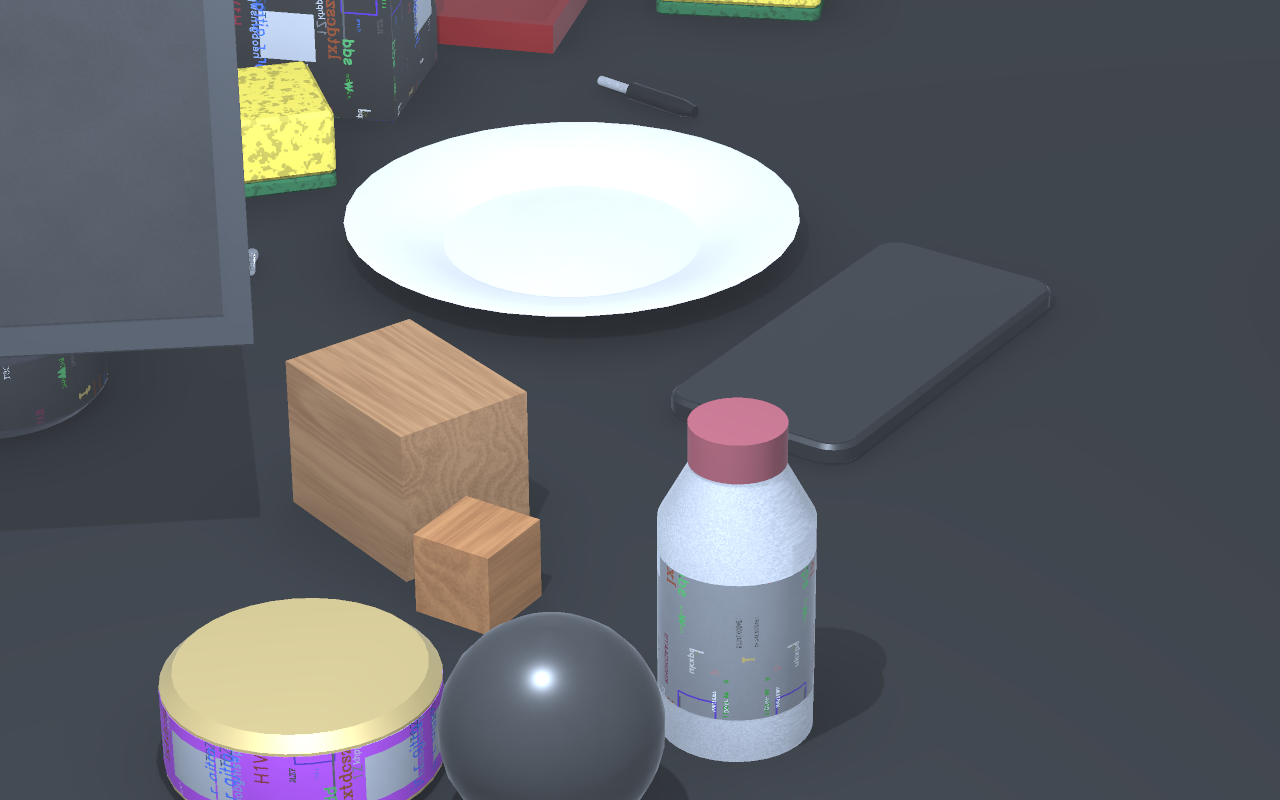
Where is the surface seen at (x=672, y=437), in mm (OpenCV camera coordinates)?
(11, 13, 1313)

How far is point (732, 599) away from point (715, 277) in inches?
12.22

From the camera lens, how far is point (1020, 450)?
4.277 ft

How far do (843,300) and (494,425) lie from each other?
0.211 metres

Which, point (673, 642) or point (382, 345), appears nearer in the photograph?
point (673, 642)

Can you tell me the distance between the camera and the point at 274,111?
1.484m

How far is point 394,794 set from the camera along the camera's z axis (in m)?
1.101

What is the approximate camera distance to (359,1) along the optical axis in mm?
1533

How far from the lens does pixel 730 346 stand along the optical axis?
1.375 metres

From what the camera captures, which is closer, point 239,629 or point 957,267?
point 239,629

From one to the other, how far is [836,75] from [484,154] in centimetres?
18.2

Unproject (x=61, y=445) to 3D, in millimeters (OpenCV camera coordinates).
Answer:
(-203, 16, 1310)

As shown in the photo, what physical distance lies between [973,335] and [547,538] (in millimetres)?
202

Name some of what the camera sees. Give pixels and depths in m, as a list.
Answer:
- plug [652,97]: 1.564 m
- can [302,705]: 1.096 m

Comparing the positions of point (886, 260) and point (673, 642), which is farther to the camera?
point (886, 260)

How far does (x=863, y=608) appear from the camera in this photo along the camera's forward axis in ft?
3.971

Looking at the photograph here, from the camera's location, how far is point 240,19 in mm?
1548

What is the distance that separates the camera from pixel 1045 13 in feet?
5.443
